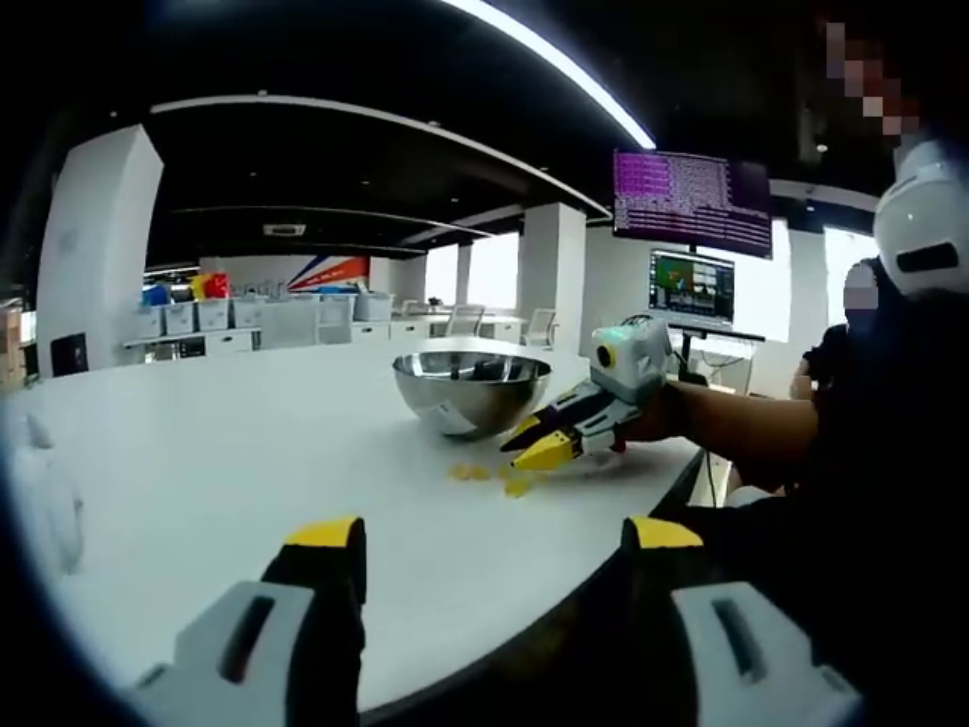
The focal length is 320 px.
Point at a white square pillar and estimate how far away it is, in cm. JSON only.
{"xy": [553, 241], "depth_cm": 450.0}
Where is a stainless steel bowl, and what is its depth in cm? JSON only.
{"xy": [473, 394], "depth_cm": 31.4}
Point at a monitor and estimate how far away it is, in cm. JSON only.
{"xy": [674, 197], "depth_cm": 86.8}
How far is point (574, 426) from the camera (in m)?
0.302
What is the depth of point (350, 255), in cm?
611.5
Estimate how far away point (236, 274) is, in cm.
538.4
